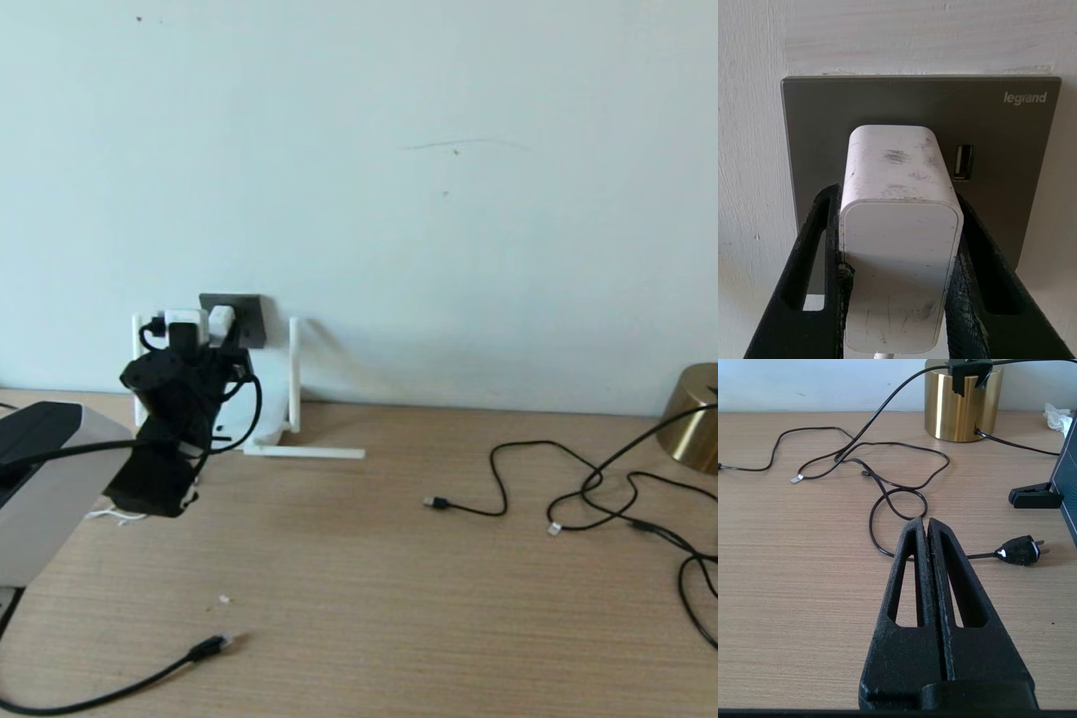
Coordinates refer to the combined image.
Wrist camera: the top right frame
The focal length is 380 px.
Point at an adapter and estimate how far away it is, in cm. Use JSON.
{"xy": [897, 233], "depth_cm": 8.7}
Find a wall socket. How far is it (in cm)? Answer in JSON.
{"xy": [1007, 134], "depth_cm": 11.4}
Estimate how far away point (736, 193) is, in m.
0.141
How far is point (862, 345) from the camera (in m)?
0.107
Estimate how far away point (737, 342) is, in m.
0.180
